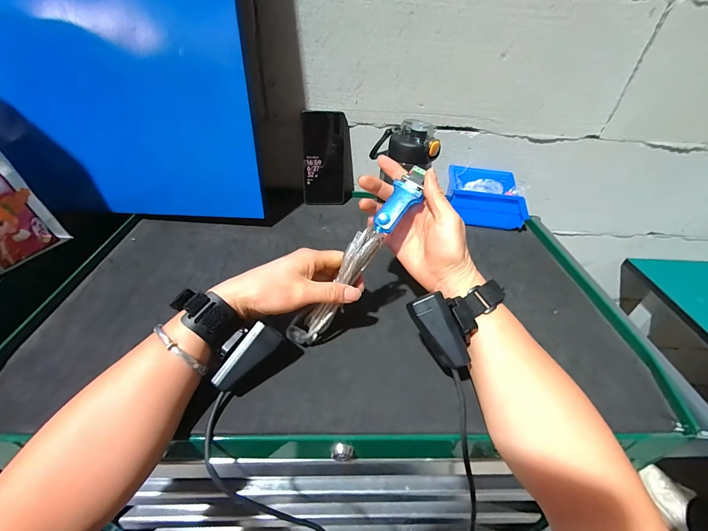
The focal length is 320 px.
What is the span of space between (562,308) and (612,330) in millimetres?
58

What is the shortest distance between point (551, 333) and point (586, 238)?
1.571 ft

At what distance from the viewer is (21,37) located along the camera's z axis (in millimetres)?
520

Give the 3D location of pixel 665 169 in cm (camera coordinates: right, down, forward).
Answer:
(61.6, -19.1, 63.4)

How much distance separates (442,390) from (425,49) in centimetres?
49.7

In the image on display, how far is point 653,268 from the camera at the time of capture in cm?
75.5

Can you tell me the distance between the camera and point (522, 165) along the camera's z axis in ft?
2.038

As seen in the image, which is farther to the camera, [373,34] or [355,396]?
[373,34]

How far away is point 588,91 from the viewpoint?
542 millimetres

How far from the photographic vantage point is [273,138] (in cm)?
58.2

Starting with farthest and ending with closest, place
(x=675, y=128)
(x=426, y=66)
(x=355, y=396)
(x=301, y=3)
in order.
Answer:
(x=675, y=128)
(x=426, y=66)
(x=301, y=3)
(x=355, y=396)

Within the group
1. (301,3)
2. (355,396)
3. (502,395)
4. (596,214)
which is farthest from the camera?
(596,214)

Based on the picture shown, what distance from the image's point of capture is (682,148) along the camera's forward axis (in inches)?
23.99

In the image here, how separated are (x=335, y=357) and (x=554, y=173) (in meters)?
0.590

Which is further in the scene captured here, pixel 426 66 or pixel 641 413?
pixel 426 66

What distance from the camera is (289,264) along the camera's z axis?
12.30 inches

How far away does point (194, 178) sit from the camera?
0.743 m

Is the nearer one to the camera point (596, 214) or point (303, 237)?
point (303, 237)

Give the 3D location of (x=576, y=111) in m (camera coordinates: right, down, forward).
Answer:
(0.390, -0.271, 0.562)

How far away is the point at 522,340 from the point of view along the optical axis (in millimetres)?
288

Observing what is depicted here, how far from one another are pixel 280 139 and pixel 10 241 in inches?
15.81

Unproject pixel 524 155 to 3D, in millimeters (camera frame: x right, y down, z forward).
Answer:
(323, -210, 609)

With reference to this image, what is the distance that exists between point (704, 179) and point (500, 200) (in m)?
0.483
